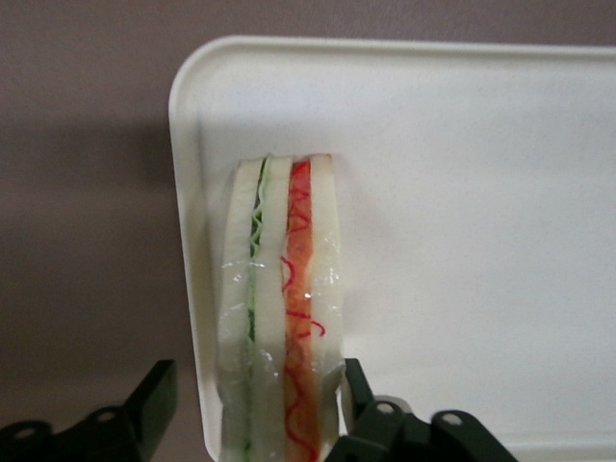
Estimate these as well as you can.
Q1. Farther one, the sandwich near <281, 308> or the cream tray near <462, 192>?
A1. That's the cream tray.

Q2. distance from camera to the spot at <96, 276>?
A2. Approximately 8.4 in.

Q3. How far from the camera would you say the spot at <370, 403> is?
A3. Somewhere near 4.3 in.

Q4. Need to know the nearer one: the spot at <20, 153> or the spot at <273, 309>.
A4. the spot at <273, 309>

